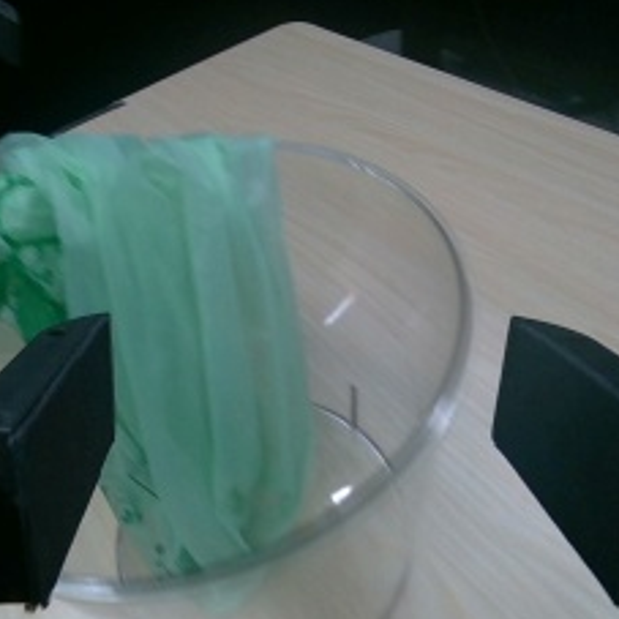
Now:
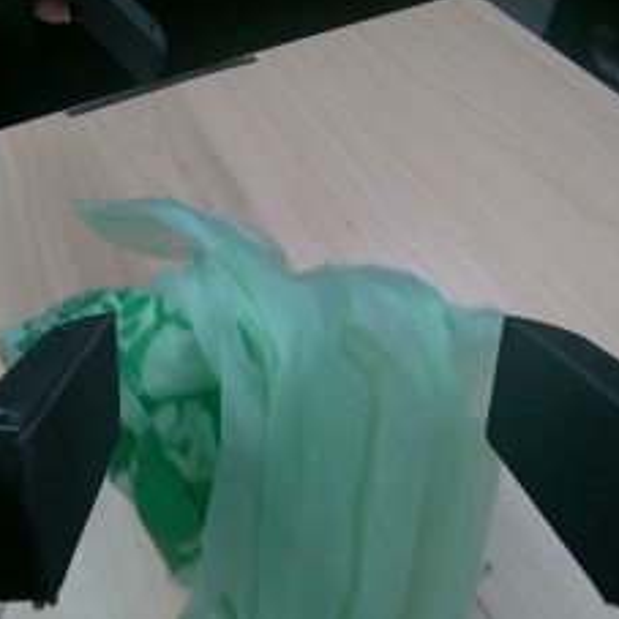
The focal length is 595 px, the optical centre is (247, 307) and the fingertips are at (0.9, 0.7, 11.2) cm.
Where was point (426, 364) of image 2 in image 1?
[206, 171]
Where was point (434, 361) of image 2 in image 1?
[212, 169]
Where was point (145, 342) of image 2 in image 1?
[0, 198]
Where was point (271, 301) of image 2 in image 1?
[82, 147]
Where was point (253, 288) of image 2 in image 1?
[69, 144]
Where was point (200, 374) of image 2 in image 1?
[47, 218]
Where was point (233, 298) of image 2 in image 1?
[55, 152]
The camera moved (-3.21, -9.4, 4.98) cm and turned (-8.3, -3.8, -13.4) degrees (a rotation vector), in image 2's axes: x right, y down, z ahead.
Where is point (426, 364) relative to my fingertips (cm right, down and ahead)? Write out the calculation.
In image 1: (206, 171)
Lens distortion: small
Without the rotation = (206, 171) rotated by (8.3, 3.8, 13.4) degrees = (289, 76)
Disparity in y = 76 − 364 = -288 px
Pixels from centre = 76 − 307 = -231 px
Depth = (focal length × move down − pixels from centre × move ahead) ÷ disparity = (595 × (-9.4) − (-231) × 4.98) ÷ (-288) = (-5593 − (-1150.38)) ÷ (-288) = -4442.62 ÷ (-288) = 15.4 cm
Right of the camera = (x − centre x) × depth ÷ focal length = (426 − 247) × 15.4 ÷ 595 = 4.6 cm
Down from the camera = (y − centre y) × depth ÷ focal length = (364 − 307) × 15.4 ÷ 595 = 1.5 cm
From the fingertips = (right, down, depth) − fingertips = (4.6, 1.5, 15.4) − (0.9, 0.7, 11.2) = (3.7, 0.8, 4.2) cm
Would closing now pinch that exact spot? no
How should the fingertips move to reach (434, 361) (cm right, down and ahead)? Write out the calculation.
In image 1: (212, 169)
Lens distortion: small
Without the rotation = (212, 169) rotated by (8.3, 3.8, 13.4) degrees = (295, 75)
Disparity in y = 75 − 361 = -286 px
Pixels from centre = 75 − 307 = -232 px
Depth = (focal length × move down − pixels from centre × move ahead) ÷ disparity = (595 × (-9.4) − (-232) × 4.98) ÷ (-286) = (-5593 − (-1155.36)) ÷ (-286) = -4437.64 ÷ (-286) = 15.5 cm
Right of the camera = (x − centre x) × depth ÷ focal length = (434 − 247) × 15.5 ÷ 595 = 4.9 cm
Down from the camera = (y − centre y) × depth ÷ focal length = (361 − 307) × 15.5 ÷ 595 = 1.4 cm
From the fingertips = (right, down, depth) − fingertips = (4.9, 1.4, 15.5) − (0.9, 0.7, 11.2) = (4.0, 0.7, 4.3) cm
Would closing now pinch that exact spot? no
